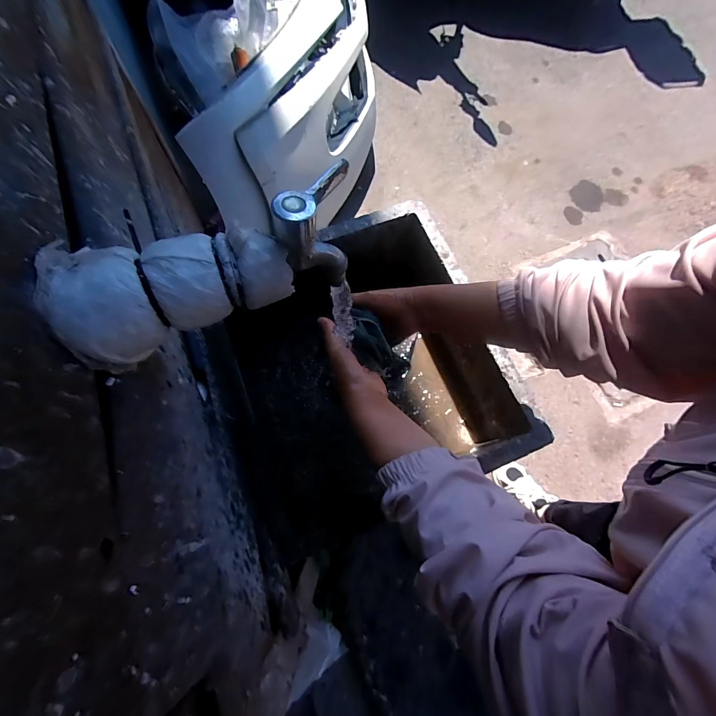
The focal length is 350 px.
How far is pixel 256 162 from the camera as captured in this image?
105.3 centimetres

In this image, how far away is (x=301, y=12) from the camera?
113.8 cm

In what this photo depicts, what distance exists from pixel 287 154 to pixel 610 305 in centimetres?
104.3

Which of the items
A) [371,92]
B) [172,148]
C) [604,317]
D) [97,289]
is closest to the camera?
[97,289]

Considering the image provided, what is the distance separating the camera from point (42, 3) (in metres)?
0.374

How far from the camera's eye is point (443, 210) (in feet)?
4.479

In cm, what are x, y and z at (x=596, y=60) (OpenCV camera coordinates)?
(112.8, -140.7, 167.4)

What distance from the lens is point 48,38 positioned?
13.81 inches

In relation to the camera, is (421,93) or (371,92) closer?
(371,92)

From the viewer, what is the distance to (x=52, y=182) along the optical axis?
0.872ft

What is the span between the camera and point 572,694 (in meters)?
0.158

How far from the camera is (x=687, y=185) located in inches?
59.04

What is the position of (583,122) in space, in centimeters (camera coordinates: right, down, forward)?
(99.9, -104.1, 156.8)

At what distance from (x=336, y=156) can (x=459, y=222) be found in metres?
0.519

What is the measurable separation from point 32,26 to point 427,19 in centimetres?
201.2

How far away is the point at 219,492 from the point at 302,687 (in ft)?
2.680

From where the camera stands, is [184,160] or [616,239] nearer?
[184,160]

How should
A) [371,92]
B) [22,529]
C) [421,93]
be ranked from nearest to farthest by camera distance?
1. [22,529]
2. [371,92]
3. [421,93]

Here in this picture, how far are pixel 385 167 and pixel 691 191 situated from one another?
129.4cm

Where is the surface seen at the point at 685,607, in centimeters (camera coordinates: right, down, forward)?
(11.7, 8.9, 12.6)

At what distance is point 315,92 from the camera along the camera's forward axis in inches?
42.95

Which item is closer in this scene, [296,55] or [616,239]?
[296,55]

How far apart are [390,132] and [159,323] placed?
5.289 ft
